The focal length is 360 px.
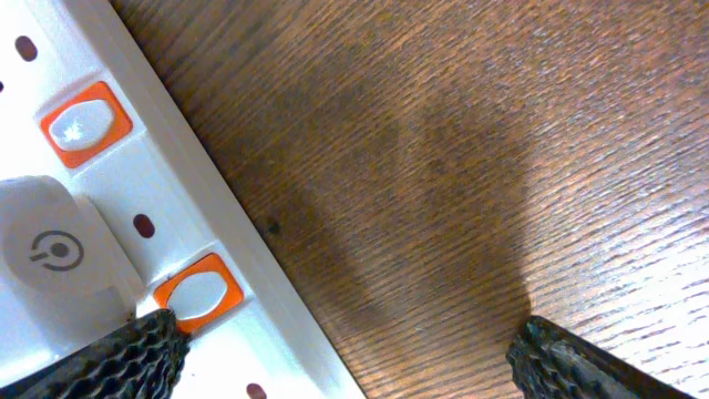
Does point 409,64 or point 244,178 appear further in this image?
point 244,178

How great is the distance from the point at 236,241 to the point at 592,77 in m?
0.10

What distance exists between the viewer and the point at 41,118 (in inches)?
3.77

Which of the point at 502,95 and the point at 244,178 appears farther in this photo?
the point at 244,178

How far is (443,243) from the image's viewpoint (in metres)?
0.10

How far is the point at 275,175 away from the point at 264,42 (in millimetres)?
38

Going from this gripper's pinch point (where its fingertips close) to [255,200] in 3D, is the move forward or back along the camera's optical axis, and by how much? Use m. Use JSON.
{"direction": "forward", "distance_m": 0.018}

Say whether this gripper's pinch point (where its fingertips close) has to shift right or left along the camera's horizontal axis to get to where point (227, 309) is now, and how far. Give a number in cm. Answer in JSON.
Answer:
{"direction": "left", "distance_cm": 3.3}

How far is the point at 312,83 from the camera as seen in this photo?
10.0 cm

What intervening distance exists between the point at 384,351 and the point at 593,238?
6.6 centimetres

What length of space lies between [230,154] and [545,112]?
0.09m

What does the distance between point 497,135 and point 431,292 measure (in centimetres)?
4.6

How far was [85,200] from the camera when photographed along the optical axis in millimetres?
94

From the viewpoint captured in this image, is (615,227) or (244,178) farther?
(244,178)

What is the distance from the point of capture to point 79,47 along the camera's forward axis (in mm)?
93

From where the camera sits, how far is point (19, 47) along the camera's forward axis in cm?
9.4

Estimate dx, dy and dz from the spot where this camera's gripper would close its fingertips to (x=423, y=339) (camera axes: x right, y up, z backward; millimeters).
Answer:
(22, -7, -12)

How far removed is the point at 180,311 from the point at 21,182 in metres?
0.05

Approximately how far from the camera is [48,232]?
0.253 ft

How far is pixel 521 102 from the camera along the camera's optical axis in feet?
0.28

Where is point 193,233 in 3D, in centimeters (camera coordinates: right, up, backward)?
(-4.1, -0.9, -9.4)

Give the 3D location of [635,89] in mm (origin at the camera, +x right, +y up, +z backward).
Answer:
(63, 24, -79)

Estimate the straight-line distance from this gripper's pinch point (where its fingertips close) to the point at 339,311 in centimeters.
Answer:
1.8

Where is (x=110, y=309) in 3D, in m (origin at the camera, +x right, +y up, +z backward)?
(-0.054, -0.025, -0.080)

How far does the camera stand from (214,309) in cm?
9.5
